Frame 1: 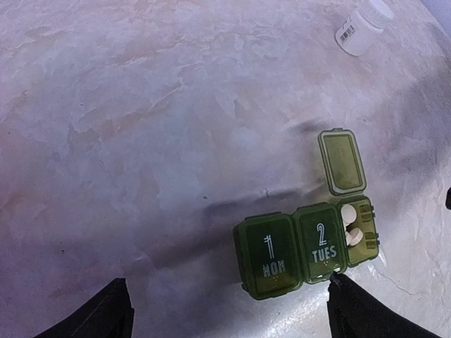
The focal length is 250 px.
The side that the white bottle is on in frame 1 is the right.
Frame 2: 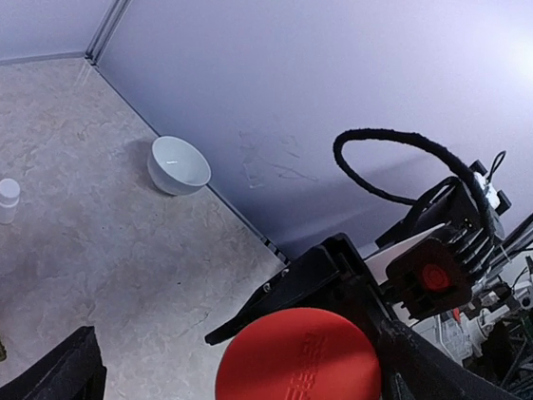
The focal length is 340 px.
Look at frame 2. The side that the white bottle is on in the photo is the left.
